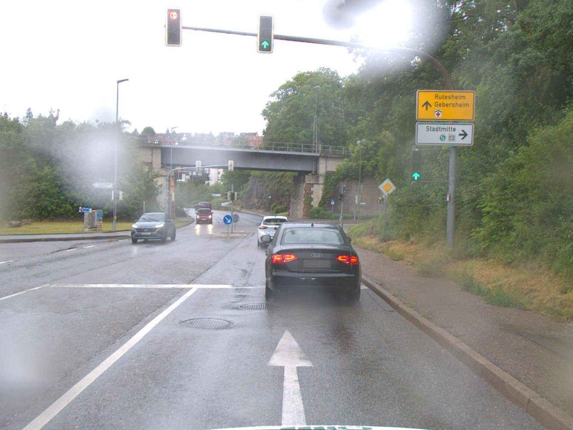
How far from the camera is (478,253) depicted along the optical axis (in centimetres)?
1543

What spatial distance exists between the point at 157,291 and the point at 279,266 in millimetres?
3125

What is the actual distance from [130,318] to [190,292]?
9.86 ft

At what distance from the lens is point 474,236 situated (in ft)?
50.6

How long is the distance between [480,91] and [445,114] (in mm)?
4170

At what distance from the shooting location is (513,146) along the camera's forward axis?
1661cm

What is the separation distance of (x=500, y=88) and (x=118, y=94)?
28.5 metres

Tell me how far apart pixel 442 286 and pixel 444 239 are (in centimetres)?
693

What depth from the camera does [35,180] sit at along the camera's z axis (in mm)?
54370

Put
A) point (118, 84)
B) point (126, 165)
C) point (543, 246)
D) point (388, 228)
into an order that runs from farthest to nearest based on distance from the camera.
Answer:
point (126, 165)
point (118, 84)
point (388, 228)
point (543, 246)

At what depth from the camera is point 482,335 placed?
23.1 ft

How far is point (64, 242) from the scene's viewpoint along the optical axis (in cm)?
2979

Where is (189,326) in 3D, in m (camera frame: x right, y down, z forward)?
(-1.34, 1.46, 8.01)

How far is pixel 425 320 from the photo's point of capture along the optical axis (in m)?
8.12

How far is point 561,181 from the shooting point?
12016mm

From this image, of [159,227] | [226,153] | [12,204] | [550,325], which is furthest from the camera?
[226,153]

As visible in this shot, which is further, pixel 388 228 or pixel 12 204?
pixel 12 204

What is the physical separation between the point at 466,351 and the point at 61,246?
24.1 m

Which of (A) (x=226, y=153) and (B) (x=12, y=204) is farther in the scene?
(A) (x=226, y=153)

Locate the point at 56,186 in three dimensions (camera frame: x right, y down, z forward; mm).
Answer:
(-21720, -2534, 54939)

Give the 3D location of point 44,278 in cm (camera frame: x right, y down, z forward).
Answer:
(-565, 142, 1363)

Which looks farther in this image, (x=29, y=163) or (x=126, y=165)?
(x=126, y=165)

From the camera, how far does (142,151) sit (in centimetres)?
7056
